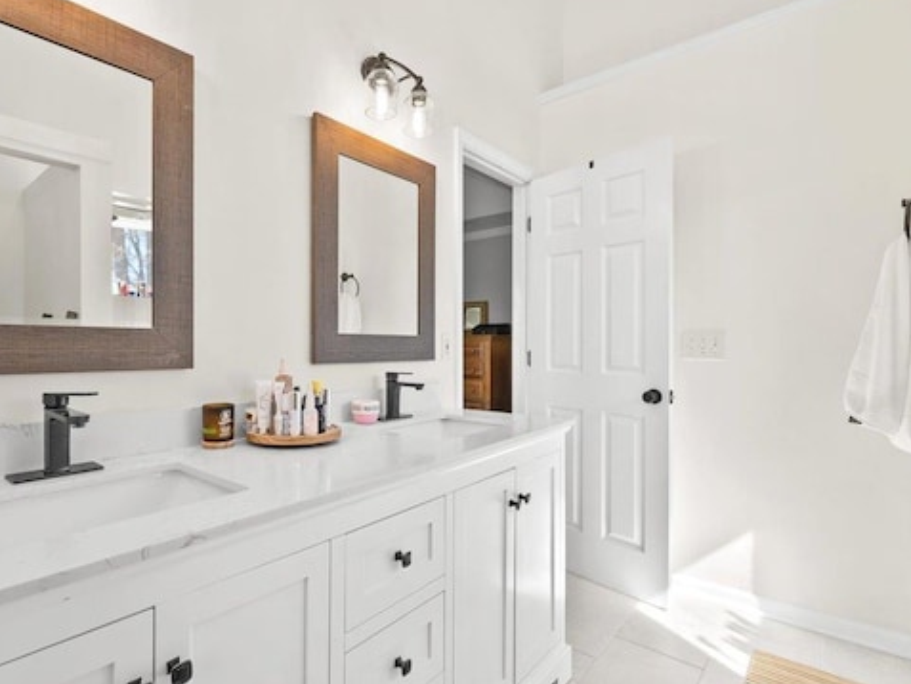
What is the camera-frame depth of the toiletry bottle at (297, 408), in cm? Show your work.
Edge pixels: (297, 386), (295, 436)
Actual span across the line of sight ≈ 13.3 cm
Apparent span = √((297 − 295)² + (436 − 386)²) = 50 px
Focal length ≈ 510 px
Depth = focal length × actual span ÷ apparent span = 510 × 13.3 ÷ 50 = 135.7 cm
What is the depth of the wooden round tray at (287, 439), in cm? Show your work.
Edge pixels: (247, 442), (342, 434)
Actual span across the line of sight ≈ 24.4 cm
Apparent span = √((342 − 247)² + (442 − 434)²) = 95 px
Depth = focal length × actual span ÷ apparent span = 510 × 24.4 ÷ 95 = 131.0 cm
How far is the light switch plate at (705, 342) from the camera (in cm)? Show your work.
Edge pixels: (678, 344), (725, 344)
Actual span across the line of sight ≈ 21.2 cm
Apparent span = 725 − 678 = 47 px
Depth = focal length × actual span ÷ apparent span = 510 × 21.2 ÷ 47 = 230.0 cm
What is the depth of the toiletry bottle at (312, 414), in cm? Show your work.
Edge pixels: (311, 391), (311, 436)
Actual span across the line of sight ≈ 11.8 cm
Apparent span = 436 − 391 = 45 px
Depth = focal length × actual span ÷ apparent span = 510 × 11.8 ÷ 45 = 133.7 cm
